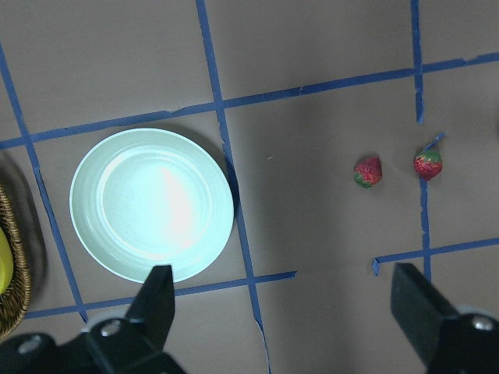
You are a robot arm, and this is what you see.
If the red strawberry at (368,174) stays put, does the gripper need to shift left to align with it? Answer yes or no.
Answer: No.
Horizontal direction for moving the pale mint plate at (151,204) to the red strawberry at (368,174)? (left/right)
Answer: right
